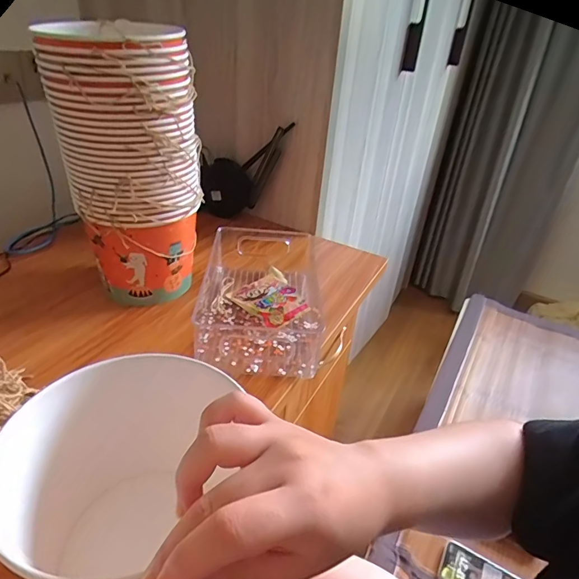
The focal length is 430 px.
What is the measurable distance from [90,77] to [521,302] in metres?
2.17

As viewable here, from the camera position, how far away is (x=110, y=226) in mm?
533

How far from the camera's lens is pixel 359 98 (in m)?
0.83

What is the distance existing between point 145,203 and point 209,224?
36.6 centimetres

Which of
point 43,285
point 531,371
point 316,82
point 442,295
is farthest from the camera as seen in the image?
point 442,295

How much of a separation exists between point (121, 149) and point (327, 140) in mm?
384

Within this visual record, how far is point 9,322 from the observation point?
55.9 centimetres

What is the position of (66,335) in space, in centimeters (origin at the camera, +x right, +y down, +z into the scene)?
(-28.3, 5.8, 54.8)

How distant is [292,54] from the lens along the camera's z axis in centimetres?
70.3

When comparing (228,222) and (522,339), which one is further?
(522,339)

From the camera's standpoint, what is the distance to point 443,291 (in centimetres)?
227.2

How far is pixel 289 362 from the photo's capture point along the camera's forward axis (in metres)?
0.54

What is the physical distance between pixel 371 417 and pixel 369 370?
19.6 cm

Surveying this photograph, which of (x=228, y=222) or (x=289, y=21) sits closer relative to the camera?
(x=289, y=21)

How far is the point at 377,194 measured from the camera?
1.14 meters

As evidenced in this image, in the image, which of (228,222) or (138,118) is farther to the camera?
(228,222)

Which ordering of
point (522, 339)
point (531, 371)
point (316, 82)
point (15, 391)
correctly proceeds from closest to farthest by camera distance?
point (15, 391) → point (316, 82) → point (531, 371) → point (522, 339)

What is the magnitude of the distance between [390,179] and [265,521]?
102.9 cm

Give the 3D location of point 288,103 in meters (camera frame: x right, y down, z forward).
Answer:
(-0.001, -0.317, 0.735)

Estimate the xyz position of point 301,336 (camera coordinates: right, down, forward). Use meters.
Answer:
(0.016, 0.063, 0.577)

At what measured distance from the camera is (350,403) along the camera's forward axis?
1.75 meters

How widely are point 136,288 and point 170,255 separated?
0.07m

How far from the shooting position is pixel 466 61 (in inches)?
37.83
